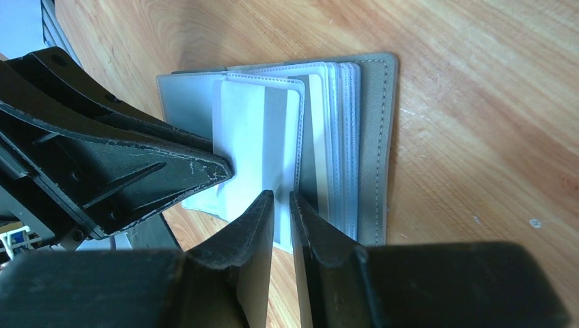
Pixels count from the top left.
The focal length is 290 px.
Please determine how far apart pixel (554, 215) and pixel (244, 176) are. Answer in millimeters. 131 millimeters
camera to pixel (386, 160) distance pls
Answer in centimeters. 12 centimeters
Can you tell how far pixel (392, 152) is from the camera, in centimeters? 12 centimeters
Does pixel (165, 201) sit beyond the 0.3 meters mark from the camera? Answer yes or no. no
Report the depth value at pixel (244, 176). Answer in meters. 0.16 meters
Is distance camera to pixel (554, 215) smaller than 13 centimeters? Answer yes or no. yes
